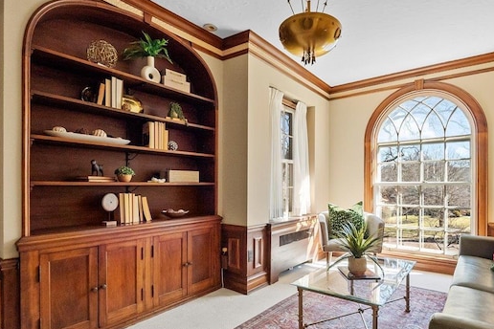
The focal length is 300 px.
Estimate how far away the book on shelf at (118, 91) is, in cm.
260.5
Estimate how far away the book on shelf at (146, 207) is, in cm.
282.4
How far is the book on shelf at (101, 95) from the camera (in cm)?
250.0
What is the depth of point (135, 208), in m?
2.748
